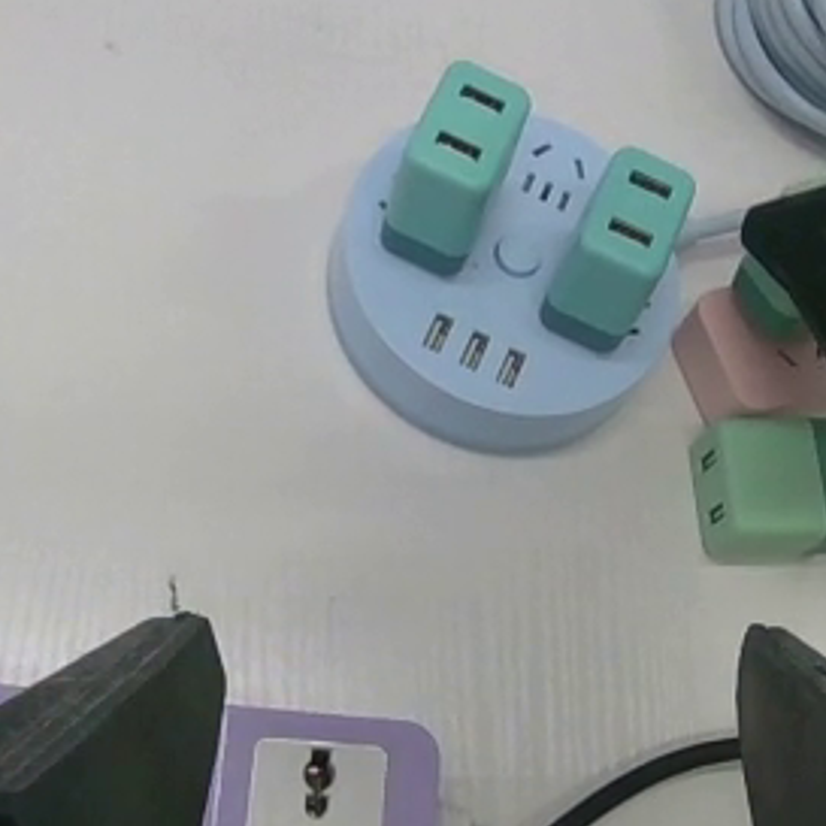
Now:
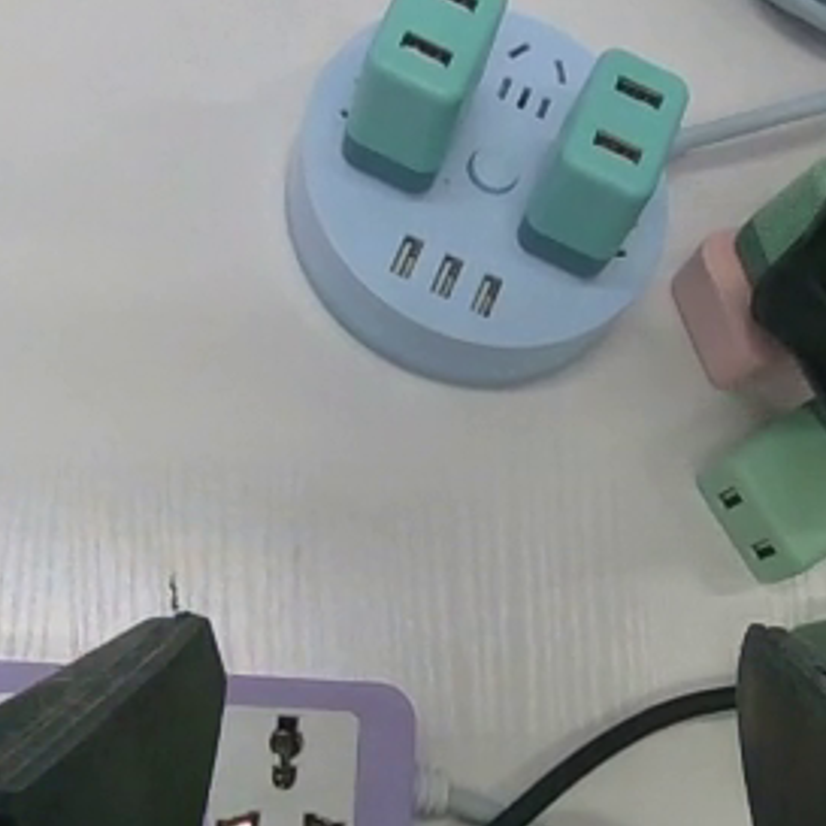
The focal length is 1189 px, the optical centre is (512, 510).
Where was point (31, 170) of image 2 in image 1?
[99, 253]
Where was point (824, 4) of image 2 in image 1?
[823, 111]
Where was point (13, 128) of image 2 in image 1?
[84, 216]
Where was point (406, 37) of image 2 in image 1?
[440, 136]
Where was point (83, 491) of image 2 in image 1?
[136, 542]
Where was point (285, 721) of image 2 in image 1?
[319, 753]
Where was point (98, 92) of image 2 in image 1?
[160, 184]
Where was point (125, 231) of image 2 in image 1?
[181, 308]
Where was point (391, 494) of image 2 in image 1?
[420, 551]
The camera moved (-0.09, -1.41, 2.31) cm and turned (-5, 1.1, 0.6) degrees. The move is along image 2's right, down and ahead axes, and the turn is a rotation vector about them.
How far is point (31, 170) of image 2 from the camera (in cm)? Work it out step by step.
Match in image 1: (99, 253)
Lens distortion: small
Corrected for the turn = (99, 253) rotated by (5, -1.1, -0.6) degrees = (60, 144)
Disparity in x = 60 - 31 = 29 px
Pixels from centre = 60 - 512 = -452 px
Depth = (focal length * move right - pixels from centre * move ahead) / disparity = (1189 * (-0.09) - (-452) * 2.31) / 29 = (-107.01 - (-1044.12)) / 29 = 937.11 / 29 = 32.3 cm
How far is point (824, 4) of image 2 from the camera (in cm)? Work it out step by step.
Match in image 1: (823, 111)
Lens distortion: small
Corrected for the turn = (823, 111) rotated by (5, -1.1, -0.6) degrees = (804, -9)
Disparity in x = 804 - 824 = -20 px
Pixels from centre = 804 - 512 = 292 px
Depth = (focal length * move right - pixels from centre * move ahead) / disparity = (1189 * (-0.09) - 292 * 2.31) / (-20) = (-107.01 - 674.52) / (-20) = -781.53 / (-20) = 39.1 cm
